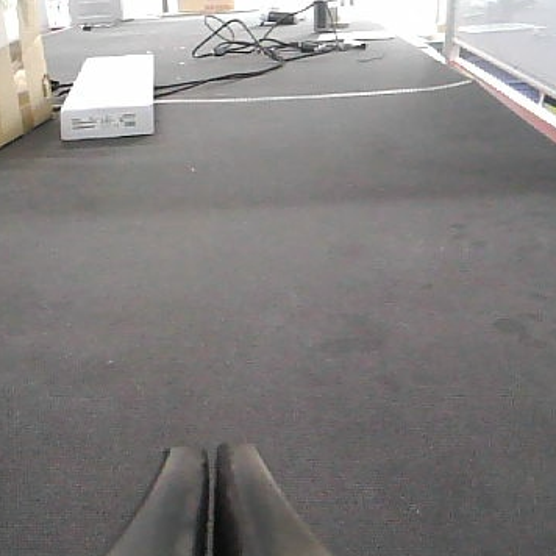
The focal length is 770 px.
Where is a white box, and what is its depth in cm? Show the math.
Location: (110, 100)
Edge pixels: (67, 97), (152, 97)
Size in pixels = 152 - 67 = 85 px
Real size ≈ 14.4 cm
Distance = focal length · real size / size in pixels = 770 · 14.4 / 85 = 130.4 cm
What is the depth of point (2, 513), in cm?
39.7
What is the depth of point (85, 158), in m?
1.079
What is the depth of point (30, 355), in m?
0.551
